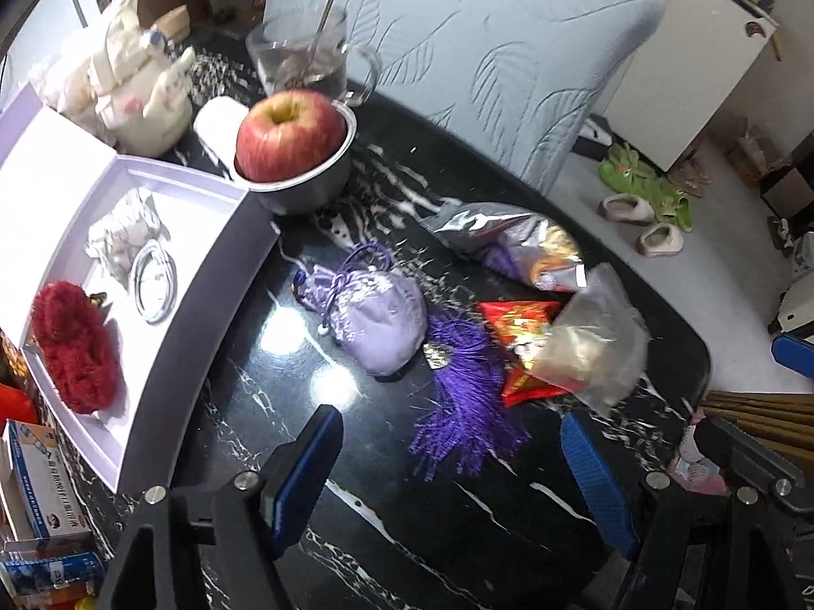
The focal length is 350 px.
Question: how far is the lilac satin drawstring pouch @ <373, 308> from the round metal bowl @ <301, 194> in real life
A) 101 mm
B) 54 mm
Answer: A

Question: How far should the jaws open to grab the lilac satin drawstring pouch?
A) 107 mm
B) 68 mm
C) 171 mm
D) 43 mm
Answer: B

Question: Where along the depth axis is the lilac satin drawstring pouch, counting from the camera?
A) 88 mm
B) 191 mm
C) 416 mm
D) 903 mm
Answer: B

